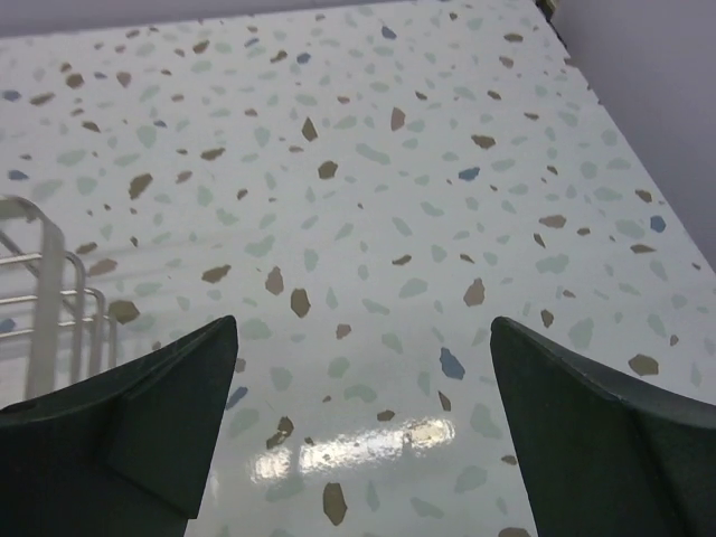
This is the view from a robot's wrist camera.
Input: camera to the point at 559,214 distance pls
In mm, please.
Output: 329 mm
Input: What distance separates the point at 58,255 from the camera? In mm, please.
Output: 173 mm
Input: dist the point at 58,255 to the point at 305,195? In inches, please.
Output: 7.1 in
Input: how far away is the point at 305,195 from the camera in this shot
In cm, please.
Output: 32.7 cm
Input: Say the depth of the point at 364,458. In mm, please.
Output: 243 mm
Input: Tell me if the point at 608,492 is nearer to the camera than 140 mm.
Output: Yes
